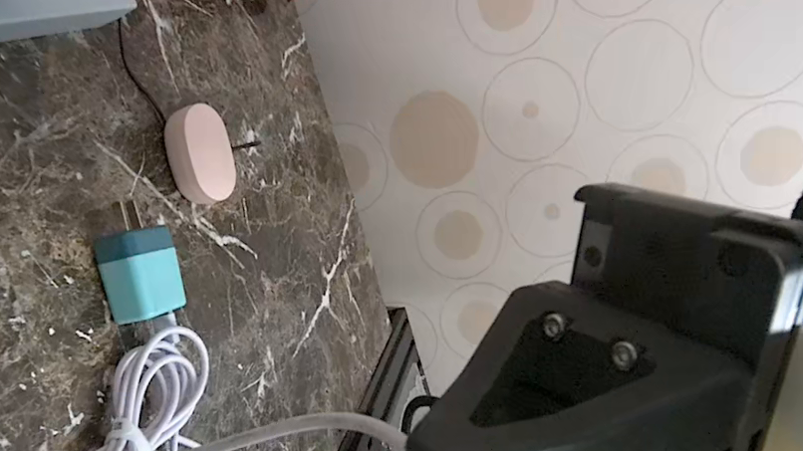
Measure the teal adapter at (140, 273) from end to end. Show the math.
Real size: about 4.1 cm
Opposite edges: (103, 284), (178, 263)
Apparent size = sqrt((178 - 103)^2 + (284 - 263)^2) = 78 px
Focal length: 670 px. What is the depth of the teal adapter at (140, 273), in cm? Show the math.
Distance from the camera = focal length * real size / apparent size = 670 * 4.1 / 78 = 35.2 cm
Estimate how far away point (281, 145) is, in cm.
60.7
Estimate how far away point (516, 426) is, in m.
0.153
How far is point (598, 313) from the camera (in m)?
0.185
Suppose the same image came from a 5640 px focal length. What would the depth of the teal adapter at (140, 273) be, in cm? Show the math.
Distance from the camera = focal length * real size / apparent size = 5640 * 4.1 / 78 = 296.5 cm
